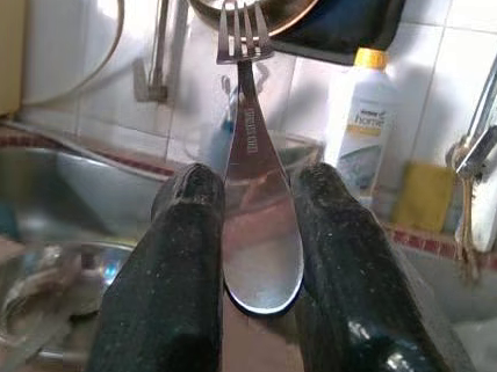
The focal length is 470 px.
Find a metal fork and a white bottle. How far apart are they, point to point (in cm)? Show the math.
Metal fork: pixel (261, 241), depth ≈ 9.3 cm
White bottle: pixel (362, 97), depth ≈ 57.0 cm
Offset in the image plane ≈ 19.6 cm
Depth offset = 57.0 - 9.3 = 47.7 cm
Distance = sqrt(offset in the image plane^2 + depth offset^2) = sqrt(19.6^2 + 47.7^2) = 51.6 cm
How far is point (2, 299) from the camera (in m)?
0.30
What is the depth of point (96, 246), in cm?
35.9
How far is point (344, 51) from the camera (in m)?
0.63
